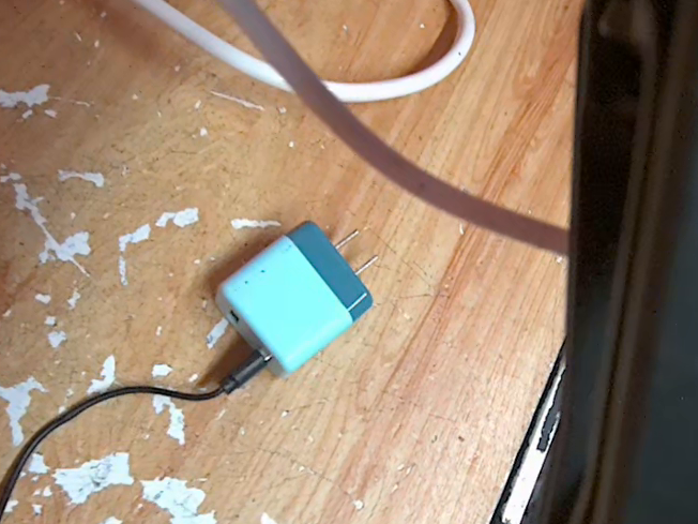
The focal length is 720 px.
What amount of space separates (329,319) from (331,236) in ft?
0.170

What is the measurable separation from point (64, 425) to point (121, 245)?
0.218 feet

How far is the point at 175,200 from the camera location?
32.2cm

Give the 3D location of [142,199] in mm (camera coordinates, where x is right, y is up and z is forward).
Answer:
(-75, 20, 318)

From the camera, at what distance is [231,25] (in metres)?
0.351

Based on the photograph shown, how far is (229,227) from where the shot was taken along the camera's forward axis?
1.064 feet

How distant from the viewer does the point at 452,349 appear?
333 mm

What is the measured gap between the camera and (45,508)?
0.277m

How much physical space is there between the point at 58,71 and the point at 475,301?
18.7 cm

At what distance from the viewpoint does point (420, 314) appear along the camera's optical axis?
33.4 cm

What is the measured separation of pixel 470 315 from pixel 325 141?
98 millimetres

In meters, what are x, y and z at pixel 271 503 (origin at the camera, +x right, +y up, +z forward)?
(-0.028, -0.090, 0.293)

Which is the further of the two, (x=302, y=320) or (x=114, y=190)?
(x=114, y=190)

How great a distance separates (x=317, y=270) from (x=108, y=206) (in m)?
0.082

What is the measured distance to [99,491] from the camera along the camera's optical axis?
0.282 meters

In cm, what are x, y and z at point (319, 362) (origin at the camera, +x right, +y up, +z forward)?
(-1.0, -4.1, 31.6)

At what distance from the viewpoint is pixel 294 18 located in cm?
36.1

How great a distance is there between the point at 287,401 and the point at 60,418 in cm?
7.8

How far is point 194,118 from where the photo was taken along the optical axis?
1.096ft
